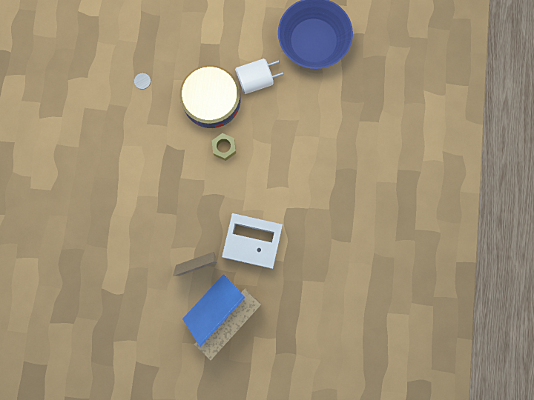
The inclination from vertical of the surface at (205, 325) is 35 deg.
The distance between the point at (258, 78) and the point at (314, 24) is 12.5 cm.
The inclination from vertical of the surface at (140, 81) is 90 deg.
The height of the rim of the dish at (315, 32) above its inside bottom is 2.6 cm.
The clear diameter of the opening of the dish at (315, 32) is 10.3 cm.
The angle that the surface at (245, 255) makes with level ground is 0 deg.
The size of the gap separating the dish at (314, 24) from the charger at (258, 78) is 1.7 cm.
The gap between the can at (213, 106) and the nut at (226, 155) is 1.3 cm.
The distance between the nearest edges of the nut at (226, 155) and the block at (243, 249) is 8.0 cm.
